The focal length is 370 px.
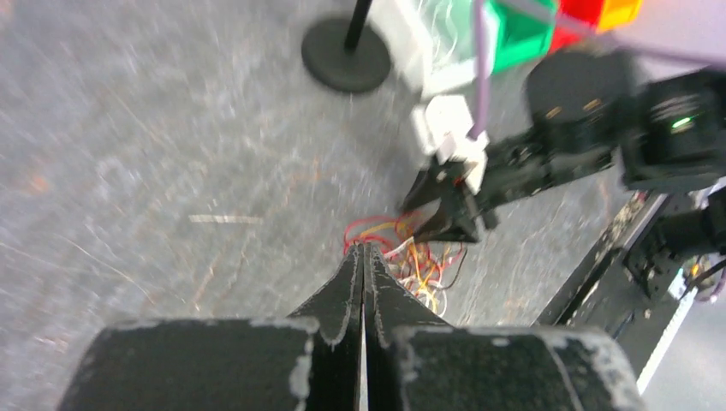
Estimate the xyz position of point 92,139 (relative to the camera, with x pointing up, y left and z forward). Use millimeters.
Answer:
(65, 271, 359)

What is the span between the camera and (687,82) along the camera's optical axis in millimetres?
256

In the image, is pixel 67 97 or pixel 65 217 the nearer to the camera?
pixel 65 217

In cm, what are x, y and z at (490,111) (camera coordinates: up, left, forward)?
(13.3, -17.2, 52.1)

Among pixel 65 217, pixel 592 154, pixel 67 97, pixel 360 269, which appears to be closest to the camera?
pixel 360 269

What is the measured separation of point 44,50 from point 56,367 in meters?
0.306

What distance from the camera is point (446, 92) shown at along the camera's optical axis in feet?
1.657

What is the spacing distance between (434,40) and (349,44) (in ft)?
0.459

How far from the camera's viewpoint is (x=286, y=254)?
38.2cm

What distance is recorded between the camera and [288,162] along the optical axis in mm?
411

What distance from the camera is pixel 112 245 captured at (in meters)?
0.338

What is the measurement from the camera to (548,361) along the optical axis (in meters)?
0.031

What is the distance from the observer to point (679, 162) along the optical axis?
0.842ft

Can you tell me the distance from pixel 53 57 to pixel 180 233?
0.223m

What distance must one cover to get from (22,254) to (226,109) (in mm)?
225

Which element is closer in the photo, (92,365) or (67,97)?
(92,365)

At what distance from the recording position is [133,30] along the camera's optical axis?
0.402m
